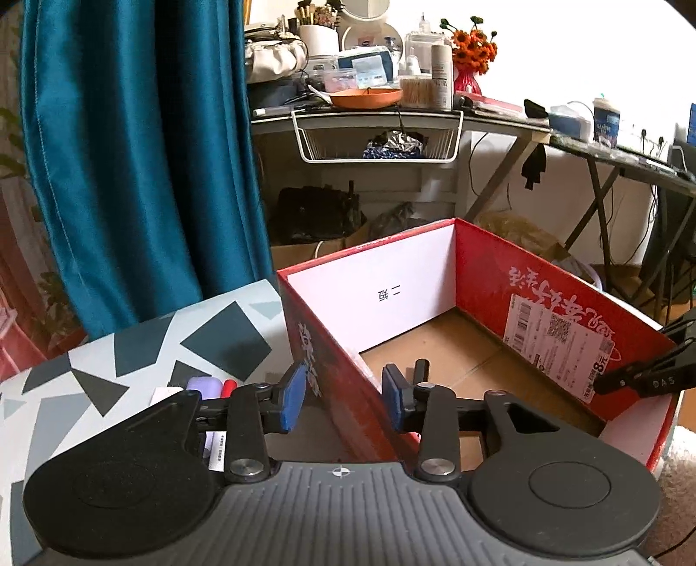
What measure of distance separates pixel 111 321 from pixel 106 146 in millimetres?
277

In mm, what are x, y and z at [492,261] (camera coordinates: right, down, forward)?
(169, -38, 342)

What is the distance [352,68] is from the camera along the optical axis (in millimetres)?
739

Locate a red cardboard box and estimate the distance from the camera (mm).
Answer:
[483, 270], 356 mm

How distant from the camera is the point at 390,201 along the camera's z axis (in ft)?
4.14

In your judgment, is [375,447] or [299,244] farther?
[299,244]

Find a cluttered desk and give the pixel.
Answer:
(391, 113)

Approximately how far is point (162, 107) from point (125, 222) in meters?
0.18

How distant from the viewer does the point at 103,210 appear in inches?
13.77

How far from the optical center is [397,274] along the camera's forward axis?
0.35 m

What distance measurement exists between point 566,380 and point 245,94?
70.6cm

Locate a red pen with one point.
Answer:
(229,387)

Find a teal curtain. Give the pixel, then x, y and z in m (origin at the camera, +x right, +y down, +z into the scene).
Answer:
(139, 152), at (-0.265, -0.185, 0.334)

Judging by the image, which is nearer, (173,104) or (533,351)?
(533,351)

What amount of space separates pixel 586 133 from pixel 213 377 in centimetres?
98.7

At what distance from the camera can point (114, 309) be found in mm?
431

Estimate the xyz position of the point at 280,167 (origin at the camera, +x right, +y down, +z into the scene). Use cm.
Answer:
(-24.1, -48.7, 116.7)

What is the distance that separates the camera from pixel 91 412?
0.955ft

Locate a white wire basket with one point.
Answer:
(373, 139)

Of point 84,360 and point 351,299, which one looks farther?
point 84,360

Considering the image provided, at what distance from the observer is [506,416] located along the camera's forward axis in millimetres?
76

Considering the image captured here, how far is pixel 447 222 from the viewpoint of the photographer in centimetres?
36.8
